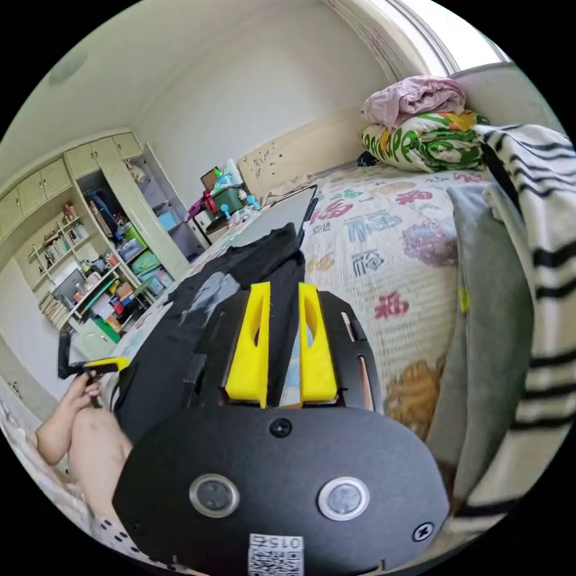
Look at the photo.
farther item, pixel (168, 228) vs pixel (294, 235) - pixel (168, 228)
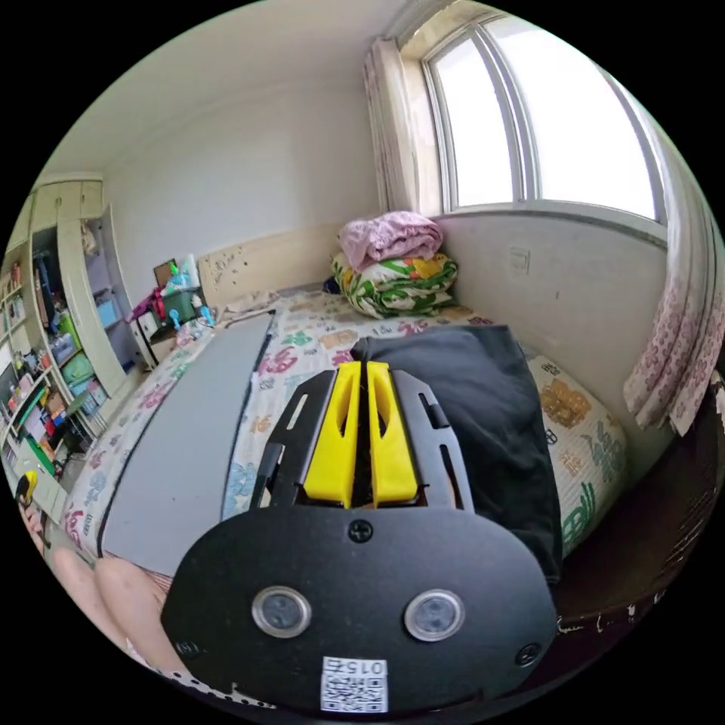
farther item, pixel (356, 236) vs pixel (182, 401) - pixel (356, 236)
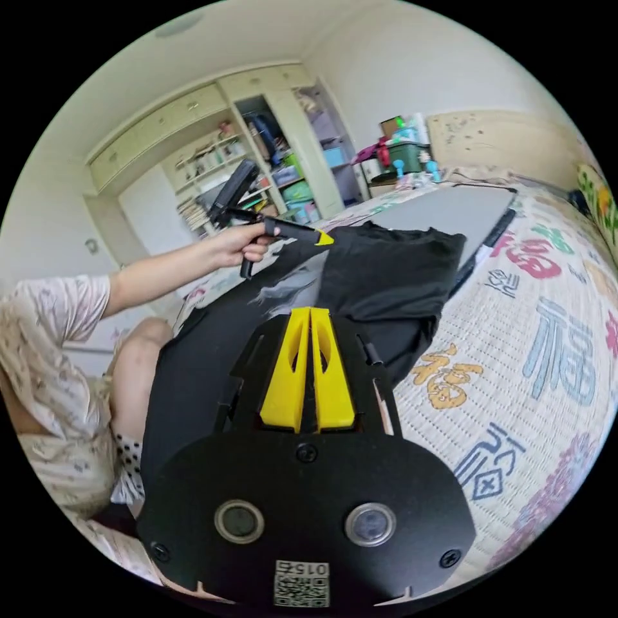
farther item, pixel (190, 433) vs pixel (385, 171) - pixel (385, 171)
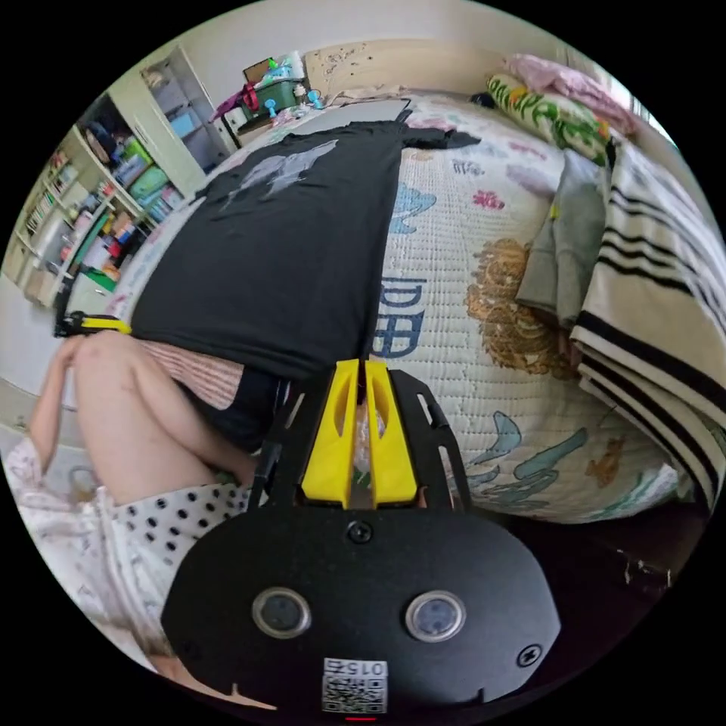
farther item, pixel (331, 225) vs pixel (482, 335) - pixel (331, 225)
